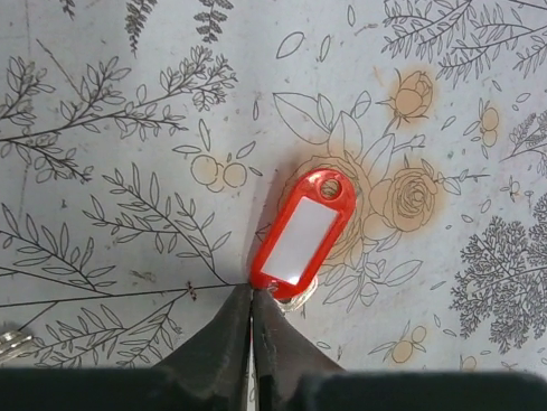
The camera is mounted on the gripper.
(1) Is it true that the red-tagged key is more than 0.05 m off the gripper's pointing axis? Reply YES or NO.
Solution: NO
(2) Is the silver key at (7,346) placed to the left of the hand? Reply YES or NO.
Solution: YES
(3) Up or down in the image: which way must the red-tagged key at (320,205) move to reach the silver key at (7,346)?
Solution: down
